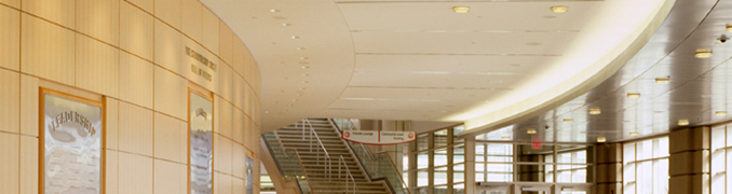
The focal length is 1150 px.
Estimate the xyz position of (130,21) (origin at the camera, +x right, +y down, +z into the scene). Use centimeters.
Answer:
(-207, -67, 1008)

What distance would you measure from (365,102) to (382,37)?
295 inches

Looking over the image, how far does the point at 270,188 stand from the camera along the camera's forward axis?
35.2m

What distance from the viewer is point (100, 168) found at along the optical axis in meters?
9.42

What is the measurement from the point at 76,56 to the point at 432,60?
791 centimetres

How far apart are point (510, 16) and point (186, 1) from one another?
3621 mm

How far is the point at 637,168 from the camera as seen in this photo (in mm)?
25240

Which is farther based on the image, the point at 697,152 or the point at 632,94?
the point at 697,152

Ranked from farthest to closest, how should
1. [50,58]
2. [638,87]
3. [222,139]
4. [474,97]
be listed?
[474,97], [638,87], [222,139], [50,58]

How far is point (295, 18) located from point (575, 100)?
6.09 metres

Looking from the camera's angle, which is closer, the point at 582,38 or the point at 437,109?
the point at 582,38

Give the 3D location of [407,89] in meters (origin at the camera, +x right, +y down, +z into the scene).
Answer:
(0.71, -0.12, 19.81)

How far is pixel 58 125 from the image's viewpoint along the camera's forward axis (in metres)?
8.78

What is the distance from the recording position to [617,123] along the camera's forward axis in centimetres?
2123

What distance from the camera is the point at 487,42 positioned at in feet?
48.1

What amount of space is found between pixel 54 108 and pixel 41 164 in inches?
17.8

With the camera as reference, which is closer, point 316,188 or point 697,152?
point 697,152

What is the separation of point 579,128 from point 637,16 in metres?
9.73

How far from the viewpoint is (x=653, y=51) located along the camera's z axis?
12581mm

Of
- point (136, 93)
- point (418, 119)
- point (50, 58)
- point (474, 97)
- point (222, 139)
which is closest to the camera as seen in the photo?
point (50, 58)

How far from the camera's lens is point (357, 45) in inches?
590

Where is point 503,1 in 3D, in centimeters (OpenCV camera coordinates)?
(143, -99, 1196)

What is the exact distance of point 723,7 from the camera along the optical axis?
9979 millimetres
